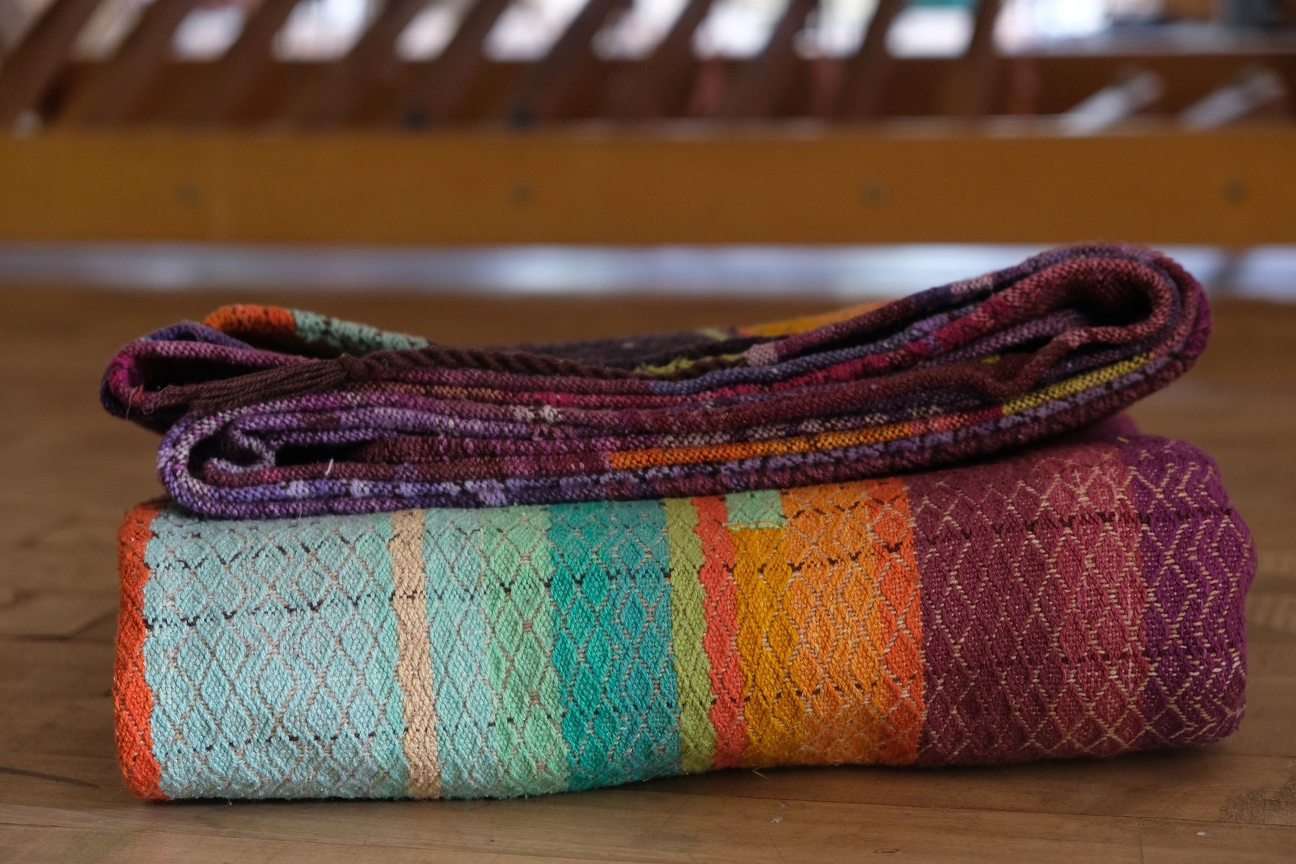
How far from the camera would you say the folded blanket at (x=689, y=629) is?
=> about 545mm
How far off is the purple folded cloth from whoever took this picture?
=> about 583mm
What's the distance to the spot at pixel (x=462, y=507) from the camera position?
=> about 572mm
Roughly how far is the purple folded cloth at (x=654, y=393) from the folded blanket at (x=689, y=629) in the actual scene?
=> about 77mm
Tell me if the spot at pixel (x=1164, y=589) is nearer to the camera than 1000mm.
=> yes
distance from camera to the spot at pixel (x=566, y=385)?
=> about 578mm
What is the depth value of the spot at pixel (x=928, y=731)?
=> about 552mm
